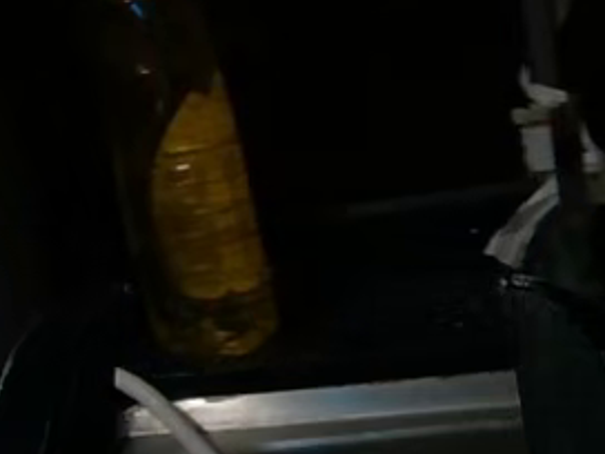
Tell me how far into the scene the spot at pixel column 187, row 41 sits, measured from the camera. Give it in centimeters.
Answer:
47.6 centimeters.
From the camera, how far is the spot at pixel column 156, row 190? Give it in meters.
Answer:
0.517 meters.
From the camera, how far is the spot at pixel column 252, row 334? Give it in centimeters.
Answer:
52.6 centimeters.
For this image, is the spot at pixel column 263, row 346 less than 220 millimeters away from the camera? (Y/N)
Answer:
N.
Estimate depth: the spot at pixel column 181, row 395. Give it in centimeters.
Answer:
51.2 centimeters.
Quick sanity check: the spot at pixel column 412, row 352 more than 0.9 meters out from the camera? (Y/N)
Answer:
N.
